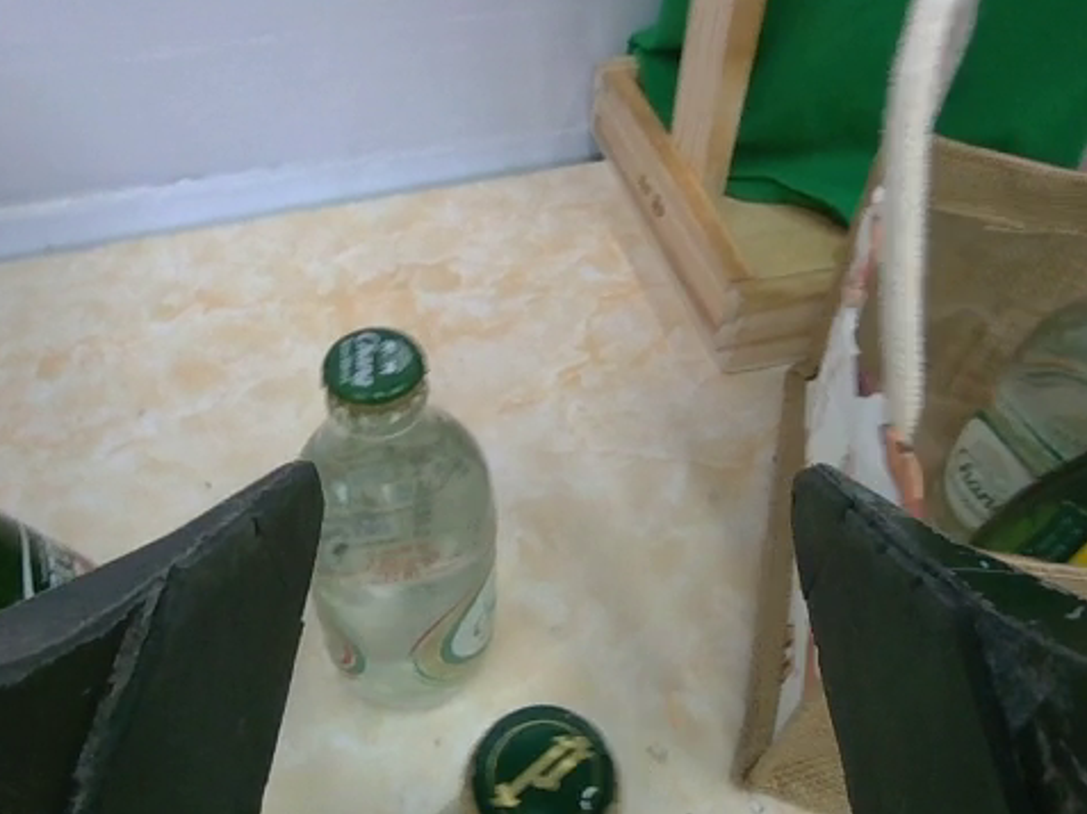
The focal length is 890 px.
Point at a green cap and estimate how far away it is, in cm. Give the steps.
Location: (374, 365)
Opposite edges: (324, 367), (425, 367)
Span in the image = 425 − 324 = 101 px
Physical span ≈ 2.6 cm
Distance = focal length × physical span / span in the image = 890 × 2.6 / 101 = 22.9 cm
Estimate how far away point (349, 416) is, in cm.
23.4
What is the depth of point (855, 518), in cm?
11.8
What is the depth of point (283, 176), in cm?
55.8
